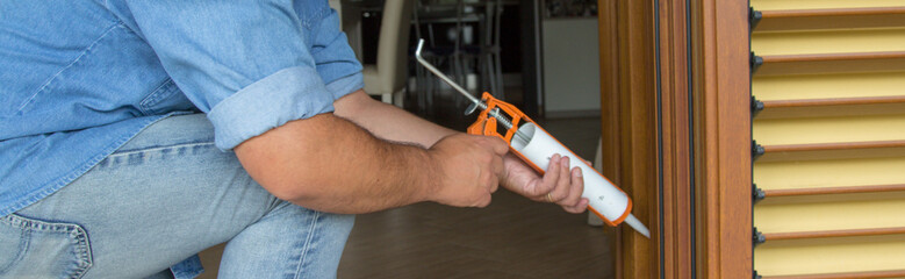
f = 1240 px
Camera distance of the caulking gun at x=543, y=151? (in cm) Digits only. 185.3
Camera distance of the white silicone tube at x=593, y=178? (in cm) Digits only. 190.2
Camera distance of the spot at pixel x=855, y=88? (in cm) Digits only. 166.8
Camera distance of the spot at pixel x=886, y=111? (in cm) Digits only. 166.6
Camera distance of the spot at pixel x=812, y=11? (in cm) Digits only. 161.1
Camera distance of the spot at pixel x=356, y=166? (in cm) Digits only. 154.8
